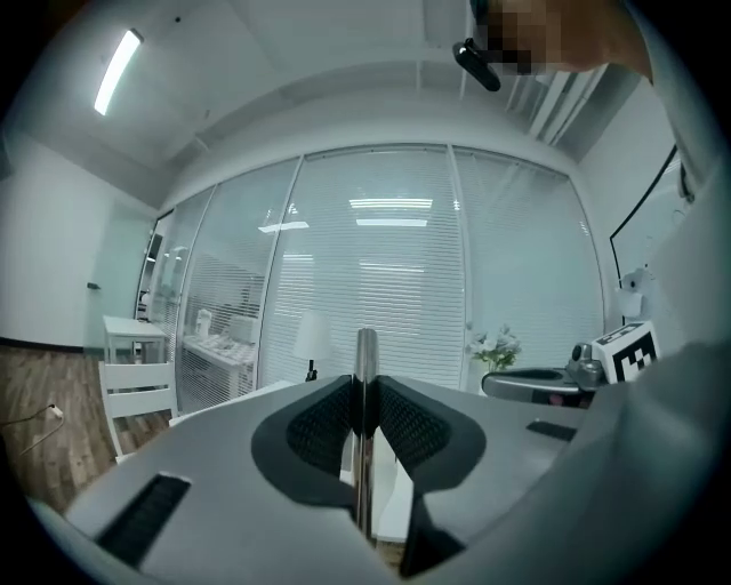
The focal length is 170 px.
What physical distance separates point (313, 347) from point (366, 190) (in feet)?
3.114

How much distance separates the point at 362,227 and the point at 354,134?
36.58 inches

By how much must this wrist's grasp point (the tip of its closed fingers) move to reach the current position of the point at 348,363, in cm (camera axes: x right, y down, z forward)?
(-8.8, 30.1, 70.3)

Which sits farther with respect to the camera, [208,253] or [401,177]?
[208,253]

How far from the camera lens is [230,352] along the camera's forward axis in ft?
3.132

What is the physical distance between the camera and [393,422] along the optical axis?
8.2cm

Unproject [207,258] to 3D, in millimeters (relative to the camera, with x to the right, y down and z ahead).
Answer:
(-1340, -285, 1152)

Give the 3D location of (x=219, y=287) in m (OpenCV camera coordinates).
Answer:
(-1.078, -0.037, 1.061)

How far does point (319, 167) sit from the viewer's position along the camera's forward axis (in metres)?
1.107

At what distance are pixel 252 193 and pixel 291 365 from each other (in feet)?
4.495

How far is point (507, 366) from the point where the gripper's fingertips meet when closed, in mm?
690

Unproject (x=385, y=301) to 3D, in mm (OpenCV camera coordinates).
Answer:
(99, 43, 839)

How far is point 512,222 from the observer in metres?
0.794

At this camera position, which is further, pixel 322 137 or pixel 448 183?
pixel 322 137

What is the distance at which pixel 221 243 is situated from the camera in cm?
114.2

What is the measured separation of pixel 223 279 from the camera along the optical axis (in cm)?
106.6

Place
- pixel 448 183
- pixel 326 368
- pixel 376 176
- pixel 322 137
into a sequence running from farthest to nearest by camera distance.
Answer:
pixel 322 137, pixel 376 176, pixel 448 183, pixel 326 368

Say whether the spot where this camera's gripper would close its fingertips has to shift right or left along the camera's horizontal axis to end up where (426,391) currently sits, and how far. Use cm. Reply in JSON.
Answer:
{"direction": "right", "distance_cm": 2.3}

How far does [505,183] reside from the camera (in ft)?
2.766

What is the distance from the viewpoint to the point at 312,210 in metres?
1.023

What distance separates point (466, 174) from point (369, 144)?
72.0cm

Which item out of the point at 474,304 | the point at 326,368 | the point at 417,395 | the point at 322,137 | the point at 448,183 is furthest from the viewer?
the point at 322,137

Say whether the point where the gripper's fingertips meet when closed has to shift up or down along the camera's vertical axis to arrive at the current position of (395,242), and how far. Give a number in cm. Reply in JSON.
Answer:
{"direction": "up", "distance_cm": 31.6}

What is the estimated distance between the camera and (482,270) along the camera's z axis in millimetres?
779

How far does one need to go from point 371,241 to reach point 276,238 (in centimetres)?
61.7

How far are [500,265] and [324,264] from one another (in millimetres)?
949

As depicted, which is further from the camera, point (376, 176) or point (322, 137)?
point (322, 137)
